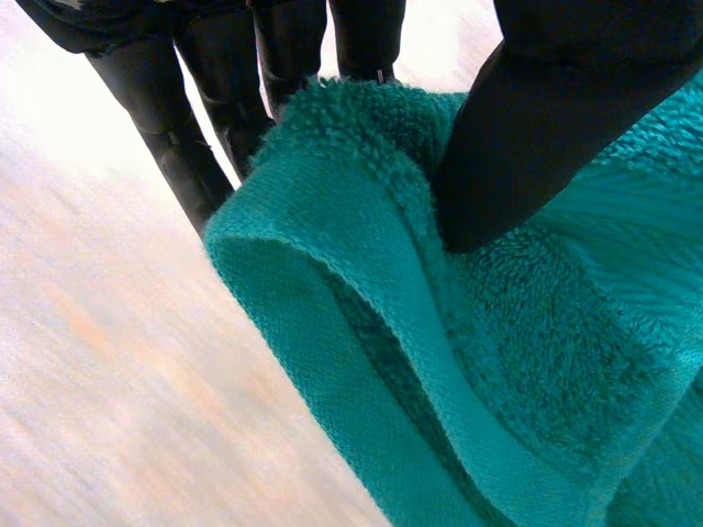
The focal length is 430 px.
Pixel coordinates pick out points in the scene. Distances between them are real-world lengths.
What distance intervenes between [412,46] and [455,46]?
2.49 inches

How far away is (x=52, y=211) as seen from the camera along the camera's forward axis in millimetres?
519

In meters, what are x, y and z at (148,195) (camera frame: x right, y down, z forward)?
(-0.253, -0.088, 0.533)

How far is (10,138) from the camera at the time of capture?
53.8 cm

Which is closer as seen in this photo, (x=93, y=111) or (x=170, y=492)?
(x=170, y=492)

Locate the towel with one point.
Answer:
(494, 363)

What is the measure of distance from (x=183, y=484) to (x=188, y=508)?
0.079 ft

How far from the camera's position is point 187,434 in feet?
1.526

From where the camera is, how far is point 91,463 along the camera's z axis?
45.2cm

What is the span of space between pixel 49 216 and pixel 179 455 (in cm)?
32.4

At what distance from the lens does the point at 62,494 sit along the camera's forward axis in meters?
0.442

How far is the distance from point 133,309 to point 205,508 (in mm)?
233

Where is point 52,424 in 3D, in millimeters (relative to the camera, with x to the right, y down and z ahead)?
(-323, 169, 459)

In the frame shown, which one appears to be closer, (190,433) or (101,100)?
(190,433)

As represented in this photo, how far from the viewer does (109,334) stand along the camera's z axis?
1.598ft

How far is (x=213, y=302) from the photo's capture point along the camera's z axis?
50.5 centimetres

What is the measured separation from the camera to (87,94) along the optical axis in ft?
1.839
